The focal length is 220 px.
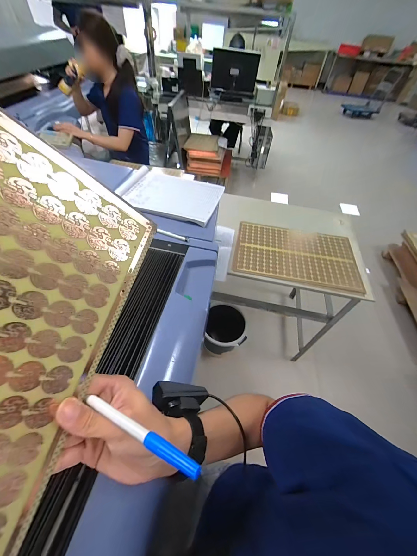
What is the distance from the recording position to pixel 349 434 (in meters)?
0.215

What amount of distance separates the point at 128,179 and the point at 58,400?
0.694 metres

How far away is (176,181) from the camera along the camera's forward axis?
76.2cm

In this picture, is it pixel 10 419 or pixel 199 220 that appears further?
pixel 199 220

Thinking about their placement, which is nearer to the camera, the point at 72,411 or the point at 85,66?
the point at 72,411

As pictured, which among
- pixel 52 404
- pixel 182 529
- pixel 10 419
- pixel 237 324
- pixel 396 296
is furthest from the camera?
pixel 396 296

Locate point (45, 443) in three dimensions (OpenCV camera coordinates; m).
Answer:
(-0.135, 0.137, 0.181)

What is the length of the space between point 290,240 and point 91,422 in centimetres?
91.6

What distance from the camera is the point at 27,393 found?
0.173 m

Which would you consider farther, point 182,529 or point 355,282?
point 355,282

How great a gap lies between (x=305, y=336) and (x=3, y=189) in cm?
137.2

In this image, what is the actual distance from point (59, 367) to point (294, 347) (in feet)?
4.431

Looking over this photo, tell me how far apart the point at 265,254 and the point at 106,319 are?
74.6 centimetres

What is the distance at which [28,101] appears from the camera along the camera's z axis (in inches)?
57.06

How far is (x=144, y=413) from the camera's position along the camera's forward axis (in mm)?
213

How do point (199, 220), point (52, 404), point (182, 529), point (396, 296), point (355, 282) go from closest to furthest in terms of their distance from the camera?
1. point (52, 404)
2. point (182, 529)
3. point (199, 220)
4. point (355, 282)
5. point (396, 296)

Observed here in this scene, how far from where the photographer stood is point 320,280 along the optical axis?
0.804 m

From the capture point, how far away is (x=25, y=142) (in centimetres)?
17.6

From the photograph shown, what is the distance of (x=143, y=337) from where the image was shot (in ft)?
1.353

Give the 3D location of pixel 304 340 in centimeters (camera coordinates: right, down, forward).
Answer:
(55.0, 36.1, 125.8)

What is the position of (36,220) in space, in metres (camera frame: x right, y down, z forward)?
(-0.141, -0.047, 0.179)

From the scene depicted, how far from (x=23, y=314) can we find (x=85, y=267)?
0.194 ft

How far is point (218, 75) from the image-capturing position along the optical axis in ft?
6.494
